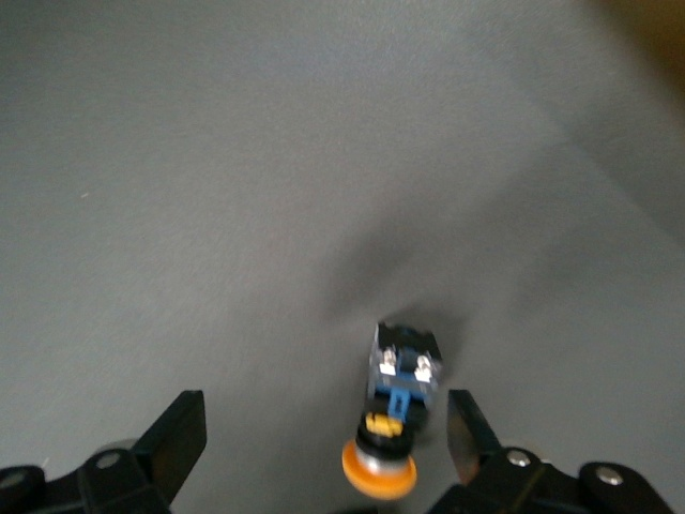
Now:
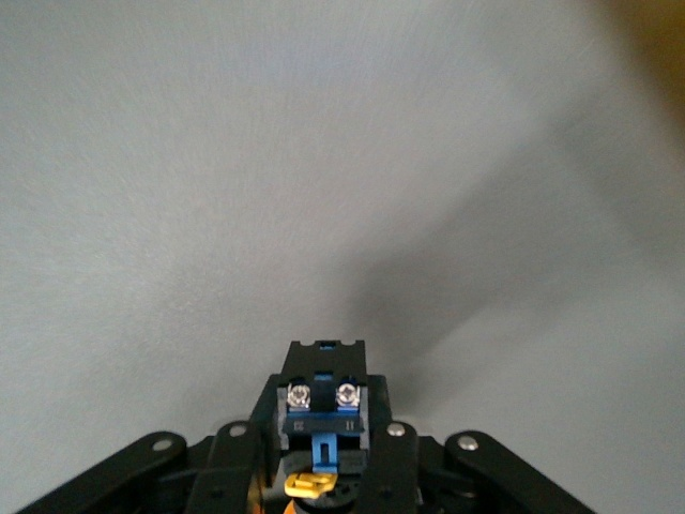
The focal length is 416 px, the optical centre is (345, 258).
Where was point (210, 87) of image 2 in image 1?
[279, 131]
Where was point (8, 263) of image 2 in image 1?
[112, 295]
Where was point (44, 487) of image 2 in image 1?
hidden
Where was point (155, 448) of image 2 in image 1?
on the gripper
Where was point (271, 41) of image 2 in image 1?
[329, 88]
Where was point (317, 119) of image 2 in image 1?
[372, 151]
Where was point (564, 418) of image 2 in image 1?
[630, 419]
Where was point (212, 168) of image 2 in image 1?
[282, 200]
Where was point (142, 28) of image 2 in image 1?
[222, 89]
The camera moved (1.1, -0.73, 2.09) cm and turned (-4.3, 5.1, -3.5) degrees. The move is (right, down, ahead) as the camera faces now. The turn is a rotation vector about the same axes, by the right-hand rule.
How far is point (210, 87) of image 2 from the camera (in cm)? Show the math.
Same point in image 1: (279, 131)
Lens distortion: small
With the camera's turn undone = (279, 131) rotated by (4.3, -5.1, 3.5) degrees = (247, 88)
Disparity in x = 247 - 210 = 37 px
Pixels from centre = 247 - 345 = -98 px
Depth = (focal length * move right - pixels from centre * move ahead) / disparity = (416 * 1.1 - (-98) * 2.09) / 37 = (457.6 - (-204.82)) / 37 = 662.42 / 37 = 17.9 cm
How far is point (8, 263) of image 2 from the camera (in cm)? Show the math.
Same point in image 1: (112, 295)
Lens distortion: small
With the camera's turn undone = (112, 295) rotated by (4.3, -5.1, 3.5) degrees = (60, 249)
Disparity in x = 60 - 8 = 52 px
Pixels from centre = 60 - 345 = -285 px
Depth = (focal length * move right - pixels from centre * move ahead) / disparity = (416 * 1.1 - (-285) * 2.09) / 52 = (457.6 - (-595.65)) / 52 = 1053.25 / 52 = 20.3 cm
